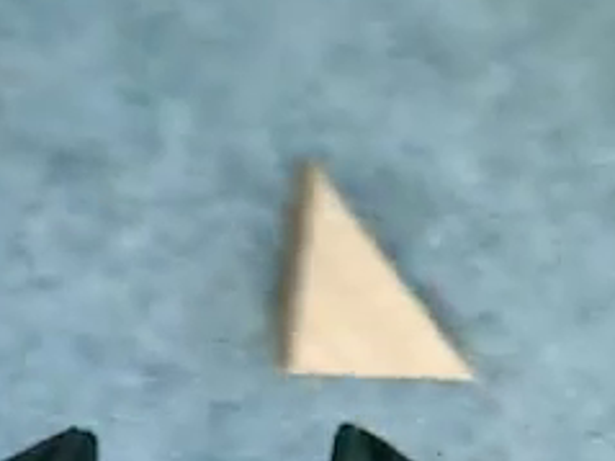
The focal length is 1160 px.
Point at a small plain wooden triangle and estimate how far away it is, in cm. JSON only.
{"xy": [358, 325], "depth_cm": 19.2}
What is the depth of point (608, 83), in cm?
19.0
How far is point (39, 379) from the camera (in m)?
0.200
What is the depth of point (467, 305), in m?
0.201
